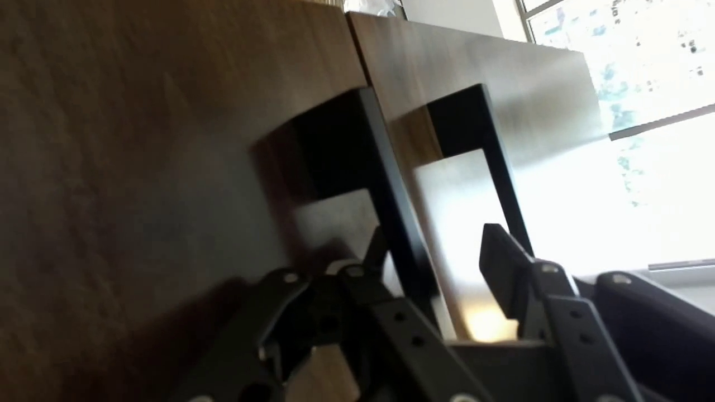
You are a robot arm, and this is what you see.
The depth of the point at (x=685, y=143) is 217.3 cm.
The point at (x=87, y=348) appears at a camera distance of 9.3 cm.
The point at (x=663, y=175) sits 227.6 cm from the camera.
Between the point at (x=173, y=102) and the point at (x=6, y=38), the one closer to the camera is the point at (x=6, y=38).
